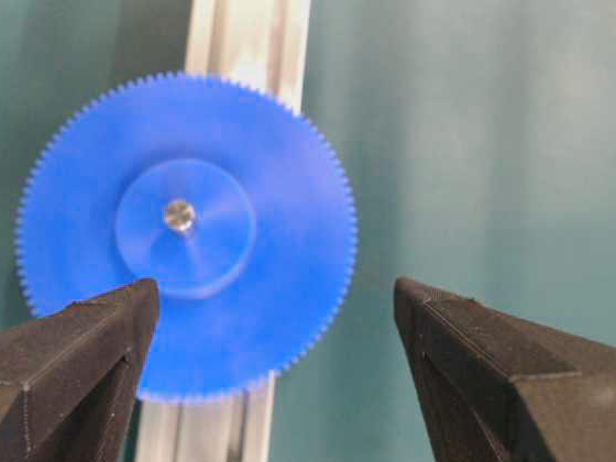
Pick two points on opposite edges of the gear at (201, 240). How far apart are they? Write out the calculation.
Physical size: about 15.0 cm
Edges: (59, 131), (322, 334)
Size in pixels = sqrt((322 - 59)^2 + (334 - 131)^2) = 332 px
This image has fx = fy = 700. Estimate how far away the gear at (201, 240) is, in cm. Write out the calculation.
Distance from the camera = focal length * physical size / size in pixels = 700 * 15.0 / 332 = 31.6 cm
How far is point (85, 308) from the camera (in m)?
0.138
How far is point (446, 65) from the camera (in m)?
0.387
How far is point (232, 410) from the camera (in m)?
0.322
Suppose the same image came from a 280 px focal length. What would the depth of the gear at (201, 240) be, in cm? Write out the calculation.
Distance from the camera = focal length * physical size / size in pixels = 280 * 15.0 / 332 = 12.7 cm
